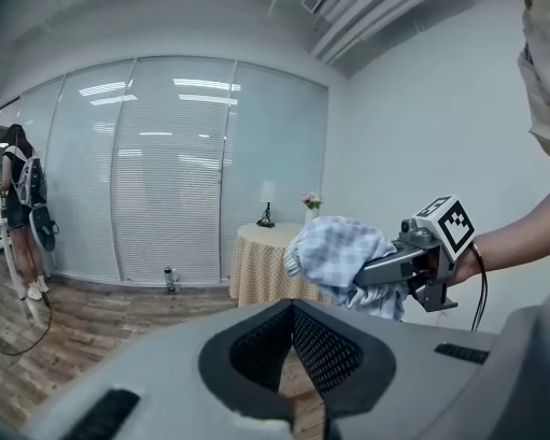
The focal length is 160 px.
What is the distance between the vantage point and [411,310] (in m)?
0.928

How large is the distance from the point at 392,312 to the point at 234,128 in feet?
5.573

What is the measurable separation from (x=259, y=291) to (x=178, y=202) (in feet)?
3.584

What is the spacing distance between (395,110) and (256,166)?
1392mm

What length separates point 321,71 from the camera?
1502mm

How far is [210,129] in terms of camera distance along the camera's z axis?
1.367m

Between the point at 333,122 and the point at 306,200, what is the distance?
3.648ft

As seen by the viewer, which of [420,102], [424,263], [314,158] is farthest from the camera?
[314,158]

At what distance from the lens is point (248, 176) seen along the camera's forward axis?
1544 millimetres

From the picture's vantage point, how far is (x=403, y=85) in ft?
2.989

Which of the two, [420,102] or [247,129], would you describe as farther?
[247,129]

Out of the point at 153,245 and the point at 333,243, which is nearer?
the point at 333,243

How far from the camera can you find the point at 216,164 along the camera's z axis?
1.442 m

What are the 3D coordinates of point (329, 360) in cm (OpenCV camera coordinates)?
(2.5, 6.8, 6.1)

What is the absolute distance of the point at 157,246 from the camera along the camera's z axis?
4.628ft

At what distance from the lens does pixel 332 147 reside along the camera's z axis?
5.624 ft

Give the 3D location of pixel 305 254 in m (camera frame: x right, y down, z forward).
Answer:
(0.032, 0.037, 0.167)

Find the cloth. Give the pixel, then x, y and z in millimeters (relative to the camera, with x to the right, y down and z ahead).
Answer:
(335, 256), at (69, 43, 177)
